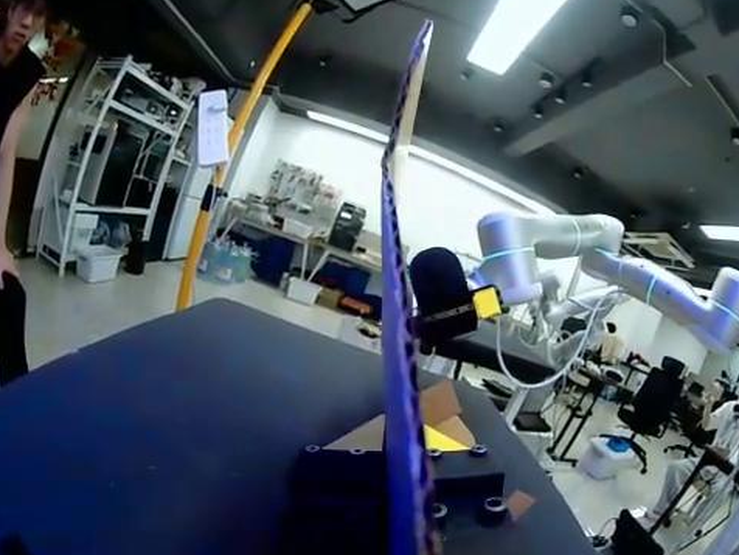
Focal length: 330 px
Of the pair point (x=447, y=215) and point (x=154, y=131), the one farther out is point (x=447, y=215).
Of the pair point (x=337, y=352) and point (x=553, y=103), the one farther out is point (x=553, y=103).
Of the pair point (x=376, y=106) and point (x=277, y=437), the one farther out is point (x=376, y=106).
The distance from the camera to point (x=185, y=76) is 290cm.
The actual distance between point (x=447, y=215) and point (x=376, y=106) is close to 199cm.
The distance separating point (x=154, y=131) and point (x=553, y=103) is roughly 435cm.
